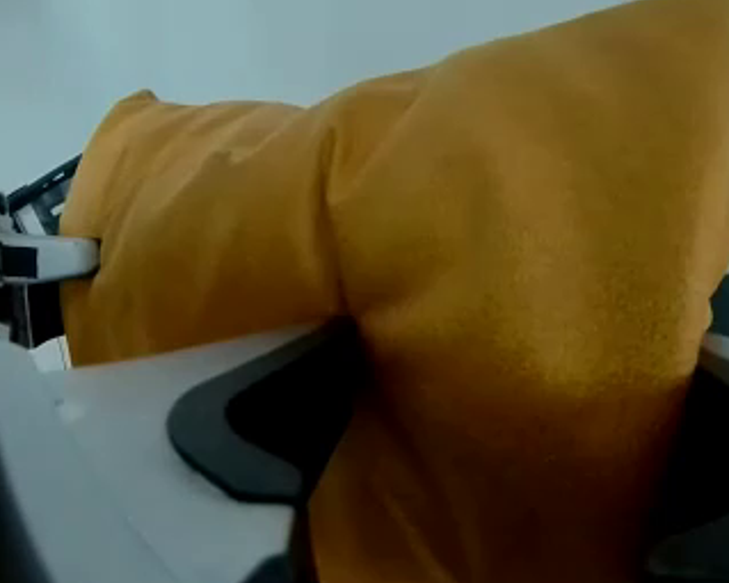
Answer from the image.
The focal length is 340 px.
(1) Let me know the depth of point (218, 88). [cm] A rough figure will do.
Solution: ~48 cm
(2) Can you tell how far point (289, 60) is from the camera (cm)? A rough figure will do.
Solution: ~36 cm
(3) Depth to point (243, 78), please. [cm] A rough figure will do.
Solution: ~43 cm
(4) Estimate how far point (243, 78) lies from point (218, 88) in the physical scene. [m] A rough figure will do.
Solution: ~0.08 m
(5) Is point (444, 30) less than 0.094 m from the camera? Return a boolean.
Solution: false
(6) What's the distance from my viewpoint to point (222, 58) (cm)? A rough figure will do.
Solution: ~43 cm
